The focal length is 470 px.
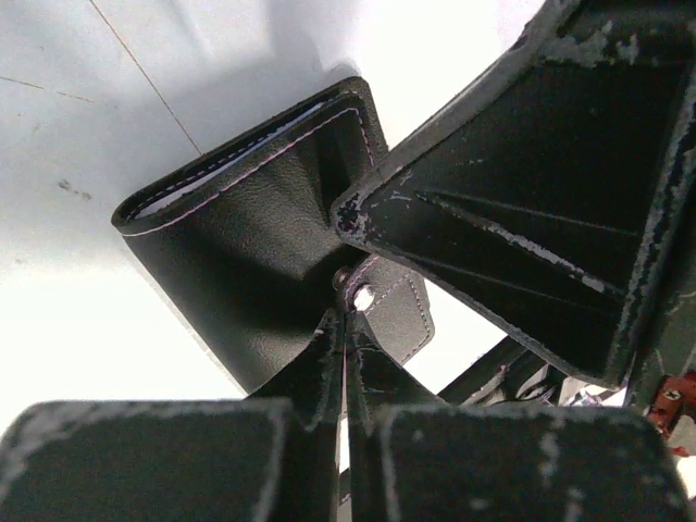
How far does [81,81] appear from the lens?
0.103 meters

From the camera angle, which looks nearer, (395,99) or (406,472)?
(406,472)

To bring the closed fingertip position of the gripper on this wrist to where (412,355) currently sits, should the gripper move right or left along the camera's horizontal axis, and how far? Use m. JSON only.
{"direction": "right", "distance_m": 0.028}

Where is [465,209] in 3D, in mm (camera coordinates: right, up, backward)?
(25, 11, -101)

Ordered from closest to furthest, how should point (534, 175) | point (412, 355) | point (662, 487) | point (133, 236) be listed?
point (662, 487) → point (534, 175) → point (133, 236) → point (412, 355)

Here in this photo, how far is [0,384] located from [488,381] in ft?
0.746

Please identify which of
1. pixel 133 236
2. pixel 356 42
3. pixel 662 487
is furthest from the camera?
pixel 356 42

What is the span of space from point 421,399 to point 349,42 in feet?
0.327

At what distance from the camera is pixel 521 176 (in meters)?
0.088

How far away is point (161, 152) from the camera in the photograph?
0.119 m

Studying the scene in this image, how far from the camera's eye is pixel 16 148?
0.102 meters

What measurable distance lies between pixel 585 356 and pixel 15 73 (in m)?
0.130

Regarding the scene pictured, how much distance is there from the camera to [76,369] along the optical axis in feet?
0.440

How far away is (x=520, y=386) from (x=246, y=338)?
0.656ft

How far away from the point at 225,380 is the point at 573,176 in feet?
0.432

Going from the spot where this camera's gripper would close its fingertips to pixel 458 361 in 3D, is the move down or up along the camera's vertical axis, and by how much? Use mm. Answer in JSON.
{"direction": "down", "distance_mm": 33}

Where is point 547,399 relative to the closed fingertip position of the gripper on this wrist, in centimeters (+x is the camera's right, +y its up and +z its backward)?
(13.3, -7.3, -15.8)

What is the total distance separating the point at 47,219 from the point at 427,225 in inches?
3.59

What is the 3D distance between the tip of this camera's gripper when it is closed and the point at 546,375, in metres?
0.196

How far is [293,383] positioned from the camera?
0.088m

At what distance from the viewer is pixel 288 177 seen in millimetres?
126

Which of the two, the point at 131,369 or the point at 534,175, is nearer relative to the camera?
the point at 534,175

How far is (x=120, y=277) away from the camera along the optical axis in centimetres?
12.8

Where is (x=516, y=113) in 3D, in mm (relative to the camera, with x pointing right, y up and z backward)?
(29, 25, -80)

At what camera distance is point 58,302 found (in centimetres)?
12.3

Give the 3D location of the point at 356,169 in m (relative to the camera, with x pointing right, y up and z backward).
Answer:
(0.002, 0.027, -0.137)

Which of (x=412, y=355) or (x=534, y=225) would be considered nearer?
(x=534, y=225)
